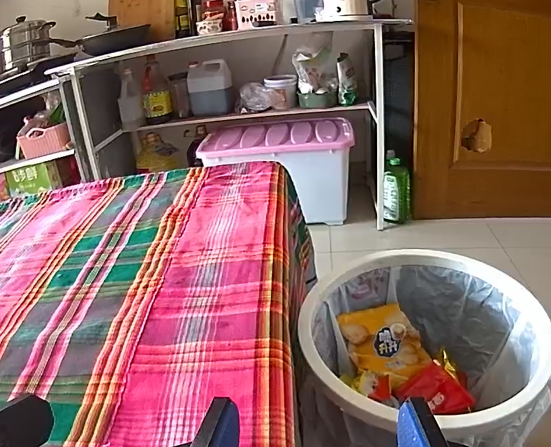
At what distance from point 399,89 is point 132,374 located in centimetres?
137.0

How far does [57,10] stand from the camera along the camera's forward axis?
5.307ft

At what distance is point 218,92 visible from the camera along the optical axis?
1607mm

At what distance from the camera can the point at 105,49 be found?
4.558 ft

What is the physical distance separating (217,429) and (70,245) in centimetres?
48.2

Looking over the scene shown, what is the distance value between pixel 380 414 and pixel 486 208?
1.422m

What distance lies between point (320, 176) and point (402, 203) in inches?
12.16

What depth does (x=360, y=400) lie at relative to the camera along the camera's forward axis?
29.6 centimetres

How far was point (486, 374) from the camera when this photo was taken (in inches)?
16.57

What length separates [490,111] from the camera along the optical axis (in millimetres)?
1338

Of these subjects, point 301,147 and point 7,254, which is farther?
point 301,147

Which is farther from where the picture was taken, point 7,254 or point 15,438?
point 7,254

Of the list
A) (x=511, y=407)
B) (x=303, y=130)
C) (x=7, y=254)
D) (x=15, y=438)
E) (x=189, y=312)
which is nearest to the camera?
(x=15, y=438)

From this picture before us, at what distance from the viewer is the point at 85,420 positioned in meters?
0.252

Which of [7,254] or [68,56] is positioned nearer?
[7,254]

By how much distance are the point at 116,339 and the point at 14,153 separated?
5.131 feet

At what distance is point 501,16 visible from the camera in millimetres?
1179

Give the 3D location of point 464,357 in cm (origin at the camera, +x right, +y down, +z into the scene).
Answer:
(23.1, 15.8, 47.0)

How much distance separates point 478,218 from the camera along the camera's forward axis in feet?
4.976

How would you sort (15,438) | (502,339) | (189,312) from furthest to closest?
(502,339)
(189,312)
(15,438)

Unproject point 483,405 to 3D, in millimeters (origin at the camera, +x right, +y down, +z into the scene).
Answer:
(224, 191, 393)

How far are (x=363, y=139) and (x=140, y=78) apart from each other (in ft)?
3.104

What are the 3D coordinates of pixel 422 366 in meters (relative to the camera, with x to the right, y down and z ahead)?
(0.166, 0.158, 0.445)
